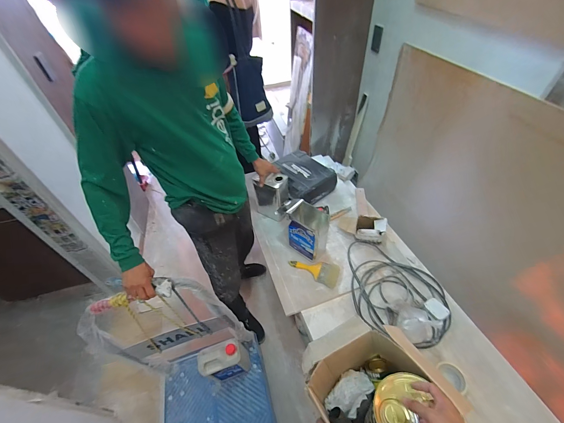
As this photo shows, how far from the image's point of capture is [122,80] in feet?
2.02

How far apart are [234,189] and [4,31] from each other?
44.09 inches

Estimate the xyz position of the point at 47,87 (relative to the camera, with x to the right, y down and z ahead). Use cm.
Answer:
(-110.3, -58.2, 121.6)

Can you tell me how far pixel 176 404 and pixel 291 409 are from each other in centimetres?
54.5

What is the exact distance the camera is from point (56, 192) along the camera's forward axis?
1209 millimetres

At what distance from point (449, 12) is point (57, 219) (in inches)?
71.58

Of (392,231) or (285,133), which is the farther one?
(285,133)

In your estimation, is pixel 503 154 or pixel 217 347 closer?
pixel 503 154

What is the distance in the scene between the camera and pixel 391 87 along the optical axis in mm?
1274

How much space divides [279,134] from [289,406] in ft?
6.31

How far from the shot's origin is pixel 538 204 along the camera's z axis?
850mm

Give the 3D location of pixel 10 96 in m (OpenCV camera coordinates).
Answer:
(-1.078, -0.457, 1.028)

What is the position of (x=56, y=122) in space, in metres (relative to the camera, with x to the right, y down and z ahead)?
(-1.095, -0.432, 1.254)

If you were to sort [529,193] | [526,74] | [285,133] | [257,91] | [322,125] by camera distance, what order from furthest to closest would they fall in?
[285,133] > [322,125] > [257,91] > [529,193] > [526,74]

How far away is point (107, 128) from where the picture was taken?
25.90 inches

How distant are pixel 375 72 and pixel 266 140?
4.943ft

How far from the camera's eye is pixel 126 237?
79.9 cm

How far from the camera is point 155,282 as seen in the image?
823 millimetres

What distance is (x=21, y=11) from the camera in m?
1.10

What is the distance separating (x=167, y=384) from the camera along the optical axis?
1240 mm

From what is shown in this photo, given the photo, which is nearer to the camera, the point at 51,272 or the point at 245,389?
the point at 245,389

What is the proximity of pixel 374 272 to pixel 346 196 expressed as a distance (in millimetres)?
461

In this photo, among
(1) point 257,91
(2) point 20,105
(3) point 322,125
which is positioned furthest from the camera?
(3) point 322,125
